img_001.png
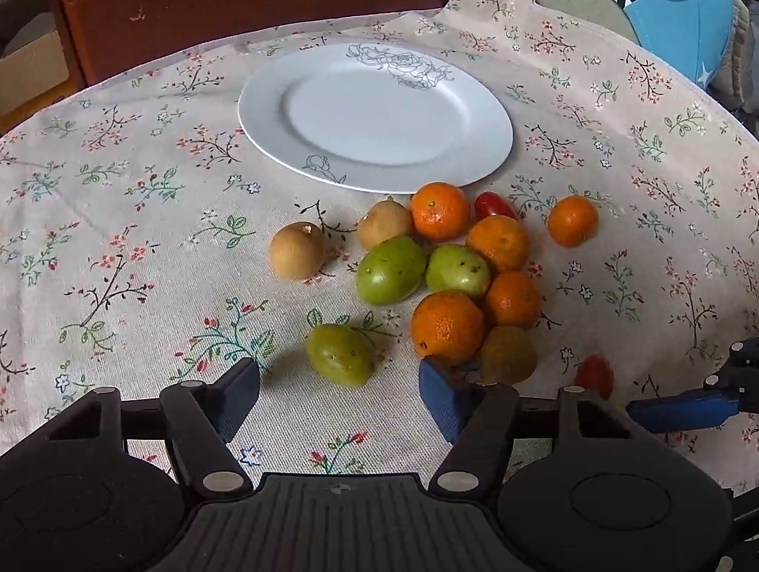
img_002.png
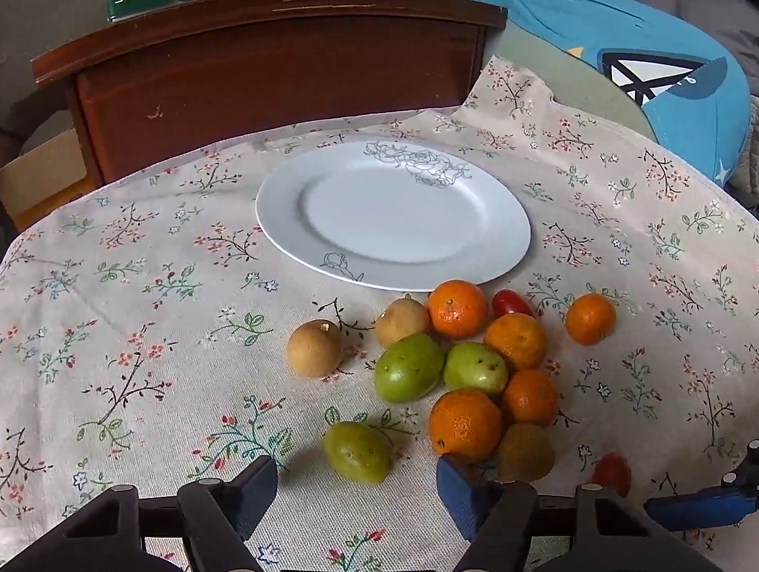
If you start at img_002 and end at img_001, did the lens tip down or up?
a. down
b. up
a. down
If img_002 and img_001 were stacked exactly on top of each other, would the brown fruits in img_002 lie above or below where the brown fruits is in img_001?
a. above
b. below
b. below
